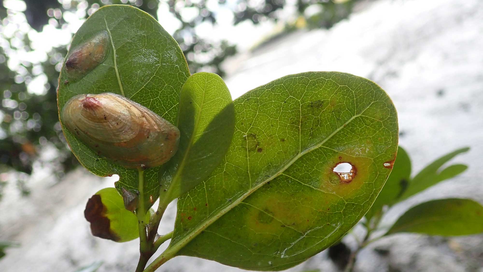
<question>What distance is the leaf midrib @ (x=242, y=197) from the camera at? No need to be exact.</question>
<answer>The depth is 96mm.</answer>
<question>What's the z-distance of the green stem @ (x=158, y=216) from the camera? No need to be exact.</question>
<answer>The depth is 96mm.</answer>
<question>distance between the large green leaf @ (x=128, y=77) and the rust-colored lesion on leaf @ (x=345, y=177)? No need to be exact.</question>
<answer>Roughly 59mm in a straight line.</answer>
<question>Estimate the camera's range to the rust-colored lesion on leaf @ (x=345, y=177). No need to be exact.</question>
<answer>Roughly 95mm.</answer>
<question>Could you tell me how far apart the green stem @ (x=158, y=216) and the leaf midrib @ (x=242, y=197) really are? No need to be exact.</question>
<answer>Approximately 21mm.</answer>
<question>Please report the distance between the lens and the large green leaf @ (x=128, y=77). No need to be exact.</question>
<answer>98mm, roughly.</answer>
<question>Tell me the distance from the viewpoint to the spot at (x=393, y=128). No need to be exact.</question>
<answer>Looks like 92mm.</answer>
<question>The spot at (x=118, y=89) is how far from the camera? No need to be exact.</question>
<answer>Roughly 98mm.</answer>
